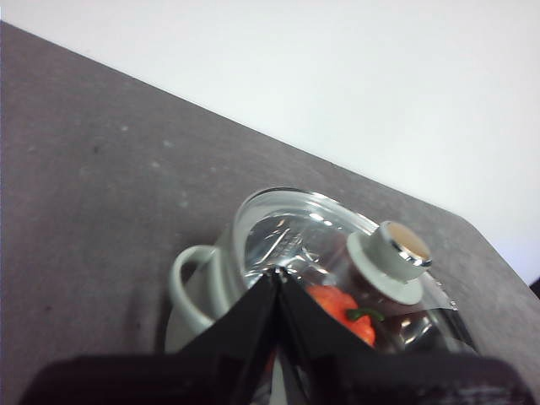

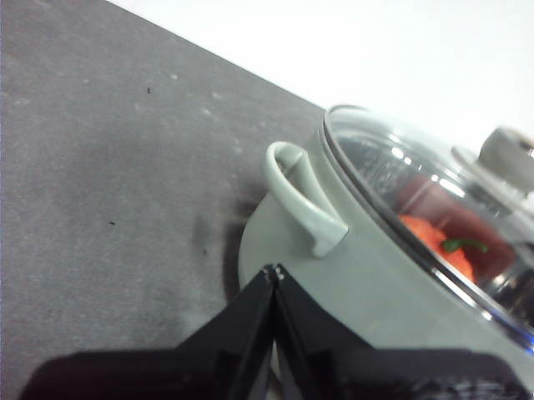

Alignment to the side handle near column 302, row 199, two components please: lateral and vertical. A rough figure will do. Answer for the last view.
right 14 millimeters, then up 6 millimeters
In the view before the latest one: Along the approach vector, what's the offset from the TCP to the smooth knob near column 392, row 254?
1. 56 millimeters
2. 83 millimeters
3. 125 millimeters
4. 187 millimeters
3.
